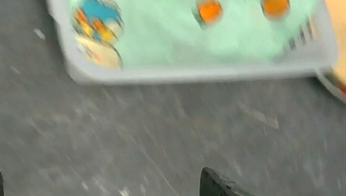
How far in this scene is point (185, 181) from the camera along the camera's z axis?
48.6 cm

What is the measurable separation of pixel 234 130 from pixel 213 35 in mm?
124

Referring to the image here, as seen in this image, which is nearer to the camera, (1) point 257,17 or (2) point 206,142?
(2) point 206,142

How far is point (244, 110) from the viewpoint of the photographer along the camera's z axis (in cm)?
57.0

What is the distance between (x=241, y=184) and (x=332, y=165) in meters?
0.167

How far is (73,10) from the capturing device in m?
0.448

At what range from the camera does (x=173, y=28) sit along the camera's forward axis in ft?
1.704

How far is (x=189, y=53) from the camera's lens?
1.665 feet

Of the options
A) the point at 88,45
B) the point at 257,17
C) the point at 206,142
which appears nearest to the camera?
the point at 88,45

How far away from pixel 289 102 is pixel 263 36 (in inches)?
4.53

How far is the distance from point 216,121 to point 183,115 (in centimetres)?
4.9

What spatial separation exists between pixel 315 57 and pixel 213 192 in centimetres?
43.4

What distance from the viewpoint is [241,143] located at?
0.548 m

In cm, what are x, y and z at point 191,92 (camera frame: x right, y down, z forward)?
(2.1, -0.6, 53.6)

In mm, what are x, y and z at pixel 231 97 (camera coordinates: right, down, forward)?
(74, 0, 566)

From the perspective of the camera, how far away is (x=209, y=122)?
1.751 ft

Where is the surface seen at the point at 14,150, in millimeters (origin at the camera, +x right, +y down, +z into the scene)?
(-160, 52, 396)

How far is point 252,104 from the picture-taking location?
0.582m

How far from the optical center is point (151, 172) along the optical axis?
1.533 feet

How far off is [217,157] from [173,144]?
0.209ft

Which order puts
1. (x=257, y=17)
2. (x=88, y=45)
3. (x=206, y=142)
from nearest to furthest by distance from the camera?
(x=88, y=45), (x=206, y=142), (x=257, y=17)

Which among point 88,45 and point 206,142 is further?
point 206,142
